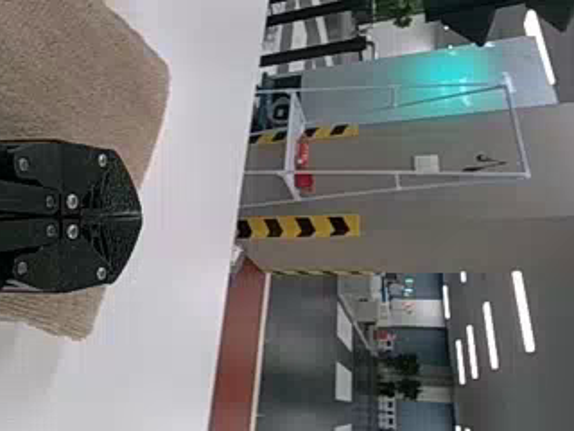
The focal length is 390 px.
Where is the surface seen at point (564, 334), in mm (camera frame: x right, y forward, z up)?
(3068, 4413, -1323)

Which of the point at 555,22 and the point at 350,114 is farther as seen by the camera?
the point at 350,114

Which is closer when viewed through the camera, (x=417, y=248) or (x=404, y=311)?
(x=417, y=248)

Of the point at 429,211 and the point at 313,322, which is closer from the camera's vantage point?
the point at 429,211

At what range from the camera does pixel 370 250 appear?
240.8 cm

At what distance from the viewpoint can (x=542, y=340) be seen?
5.095 metres

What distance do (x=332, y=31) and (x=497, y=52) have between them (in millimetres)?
5034

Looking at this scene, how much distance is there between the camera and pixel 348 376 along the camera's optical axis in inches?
293.49

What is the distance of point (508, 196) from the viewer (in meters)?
1.973

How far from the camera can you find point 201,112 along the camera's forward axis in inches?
16.53

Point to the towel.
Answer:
(65, 81)

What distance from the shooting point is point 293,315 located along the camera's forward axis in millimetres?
3941

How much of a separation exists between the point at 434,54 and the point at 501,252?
4.295 ft

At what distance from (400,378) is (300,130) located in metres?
13.138

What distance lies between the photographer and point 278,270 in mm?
2895

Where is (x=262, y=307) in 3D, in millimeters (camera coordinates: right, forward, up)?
(-193, 3051, -723)

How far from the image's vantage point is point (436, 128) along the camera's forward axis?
225.3cm

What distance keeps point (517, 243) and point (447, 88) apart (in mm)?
970
